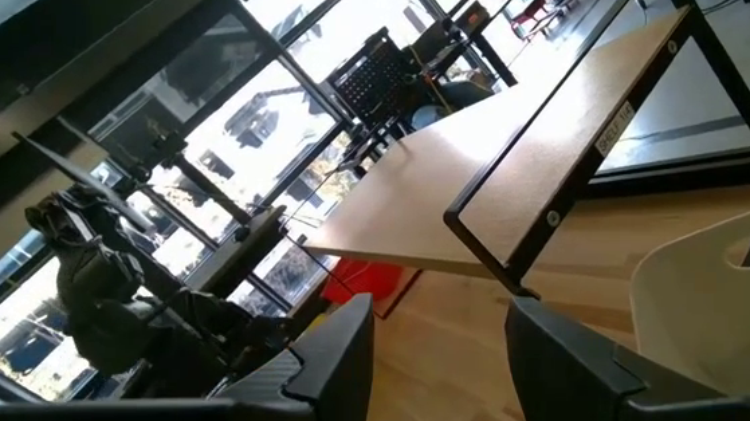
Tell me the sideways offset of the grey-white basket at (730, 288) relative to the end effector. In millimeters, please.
right by 158

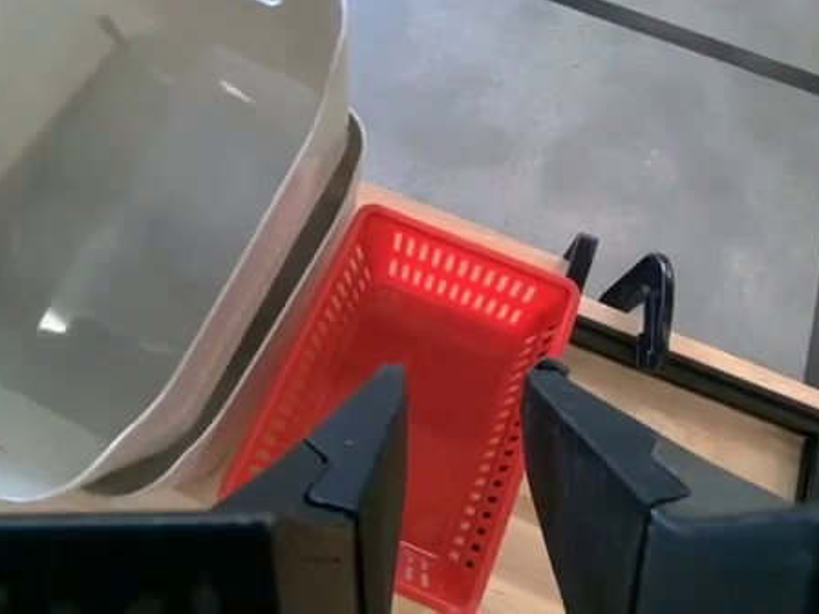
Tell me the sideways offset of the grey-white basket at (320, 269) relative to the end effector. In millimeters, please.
left by 53

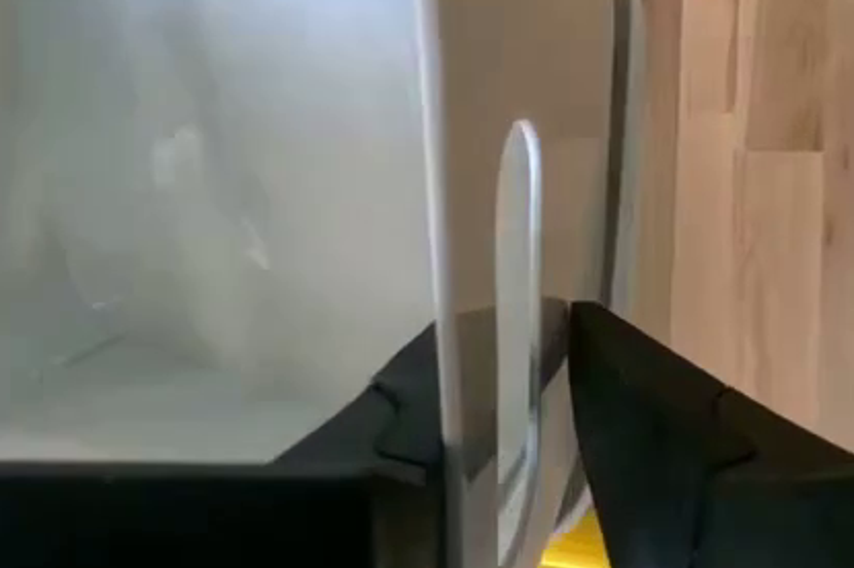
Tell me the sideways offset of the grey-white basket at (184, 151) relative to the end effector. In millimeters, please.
left by 100

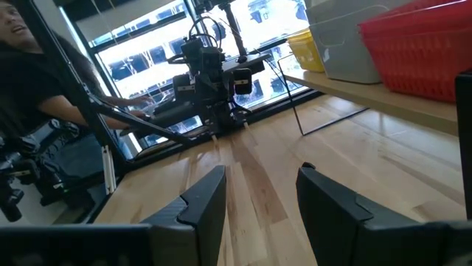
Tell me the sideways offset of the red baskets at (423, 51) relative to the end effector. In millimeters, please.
right by 123

